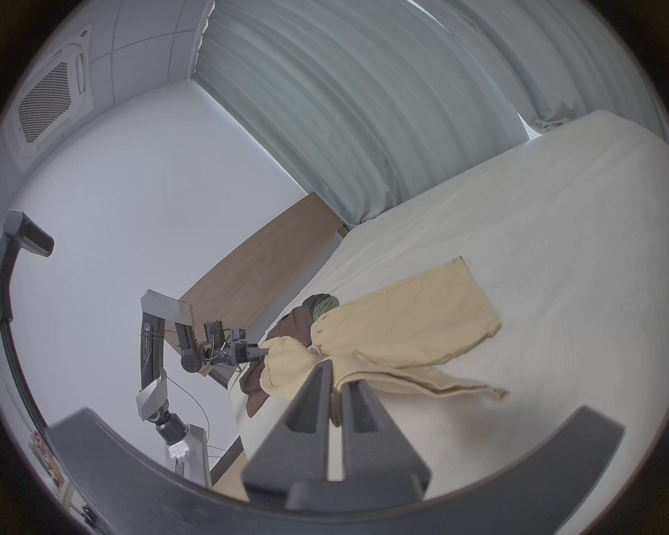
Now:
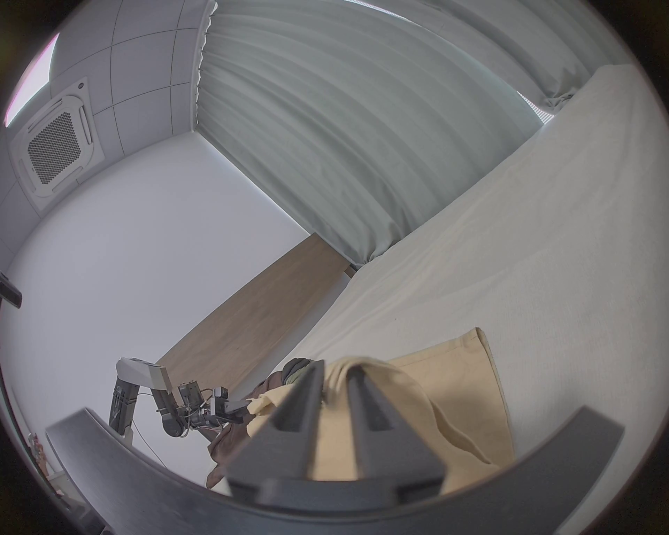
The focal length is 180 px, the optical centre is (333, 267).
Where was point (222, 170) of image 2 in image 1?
[222, 122]
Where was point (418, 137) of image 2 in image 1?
[424, 125]
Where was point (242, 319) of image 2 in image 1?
[249, 268]
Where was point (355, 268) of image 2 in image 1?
[348, 227]
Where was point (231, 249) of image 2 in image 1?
[234, 202]
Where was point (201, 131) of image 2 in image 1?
[198, 80]
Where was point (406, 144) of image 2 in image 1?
[412, 128]
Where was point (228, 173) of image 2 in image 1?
[228, 126]
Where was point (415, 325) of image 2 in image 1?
[420, 260]
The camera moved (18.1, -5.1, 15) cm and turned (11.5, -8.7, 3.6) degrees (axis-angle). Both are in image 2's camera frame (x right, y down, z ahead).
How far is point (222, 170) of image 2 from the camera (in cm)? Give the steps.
Same point in image 1: (222, 122)
Lens distortion: too large to triangulate
Estimated depth ≈ 142.8 cm
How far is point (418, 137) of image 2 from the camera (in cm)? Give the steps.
Same point in image 1: (424, 125)
Lens distortion: too large to triangulate
Estimated depth ≈ 68.6 cm
